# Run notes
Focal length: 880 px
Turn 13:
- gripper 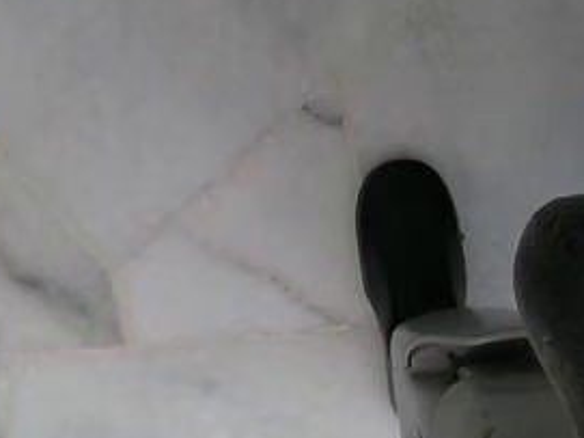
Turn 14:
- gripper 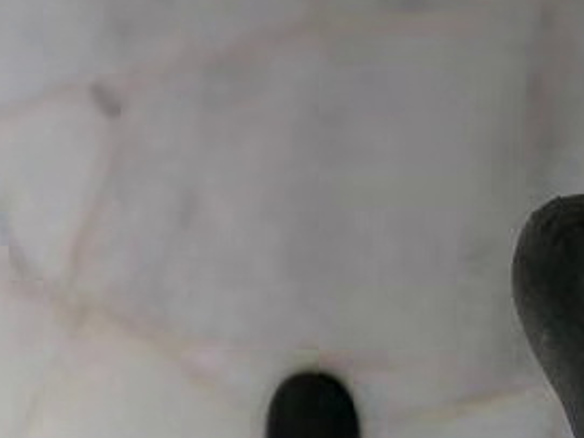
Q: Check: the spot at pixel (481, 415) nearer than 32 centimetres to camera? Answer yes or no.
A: no
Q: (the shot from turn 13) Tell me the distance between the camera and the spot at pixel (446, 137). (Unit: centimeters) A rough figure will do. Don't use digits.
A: sixty-five centimetres
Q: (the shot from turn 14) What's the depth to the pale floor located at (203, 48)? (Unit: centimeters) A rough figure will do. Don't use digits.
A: seventy-two centimetres
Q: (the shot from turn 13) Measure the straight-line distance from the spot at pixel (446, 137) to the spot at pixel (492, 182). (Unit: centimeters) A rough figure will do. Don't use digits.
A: five centimetres
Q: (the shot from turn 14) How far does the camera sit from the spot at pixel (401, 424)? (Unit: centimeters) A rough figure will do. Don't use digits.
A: sixty-eight centimetres
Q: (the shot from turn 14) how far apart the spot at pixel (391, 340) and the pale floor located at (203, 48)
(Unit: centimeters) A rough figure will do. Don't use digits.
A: twenty-eight centimetres
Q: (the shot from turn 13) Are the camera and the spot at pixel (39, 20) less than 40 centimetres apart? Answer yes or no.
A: no
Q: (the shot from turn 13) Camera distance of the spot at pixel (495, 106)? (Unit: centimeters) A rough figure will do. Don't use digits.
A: sixty-five centimetres
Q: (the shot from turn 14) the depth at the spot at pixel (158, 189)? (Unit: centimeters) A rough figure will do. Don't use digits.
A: seventy centimetres
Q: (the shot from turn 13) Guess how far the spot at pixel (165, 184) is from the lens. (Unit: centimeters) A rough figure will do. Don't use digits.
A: sixty-seven centimetres
